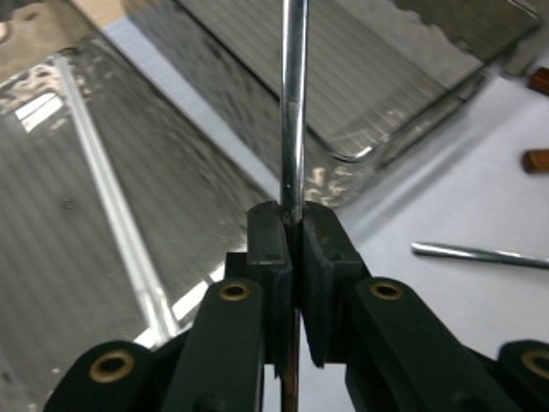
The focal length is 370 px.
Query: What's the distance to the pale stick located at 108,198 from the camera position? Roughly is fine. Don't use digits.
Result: two hundred thirty-nine millimetres
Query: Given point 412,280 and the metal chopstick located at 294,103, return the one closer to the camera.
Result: the metal chopstick located at 294,103
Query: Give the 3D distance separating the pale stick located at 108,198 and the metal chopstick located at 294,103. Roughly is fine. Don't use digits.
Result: one hundred ninety-one millimetres
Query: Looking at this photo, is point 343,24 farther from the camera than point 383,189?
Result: yes
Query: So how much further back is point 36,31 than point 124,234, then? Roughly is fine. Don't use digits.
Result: forty-one millimetres
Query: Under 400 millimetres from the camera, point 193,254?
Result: yes
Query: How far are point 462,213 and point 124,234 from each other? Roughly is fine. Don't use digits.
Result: two hundred sixteen millimetres
